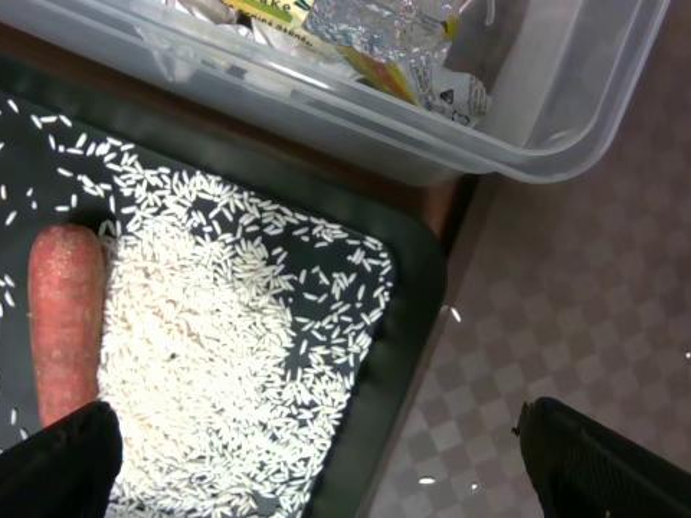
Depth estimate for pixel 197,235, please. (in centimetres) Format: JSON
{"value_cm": 20.1}
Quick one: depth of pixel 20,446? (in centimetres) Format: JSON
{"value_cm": 7.1}
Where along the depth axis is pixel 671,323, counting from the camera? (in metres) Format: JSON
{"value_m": 0.229}
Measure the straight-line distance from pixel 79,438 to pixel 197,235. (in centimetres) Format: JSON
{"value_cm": 12.8}
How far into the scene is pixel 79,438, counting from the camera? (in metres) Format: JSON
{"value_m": 0.081}
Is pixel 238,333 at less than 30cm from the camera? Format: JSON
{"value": true}
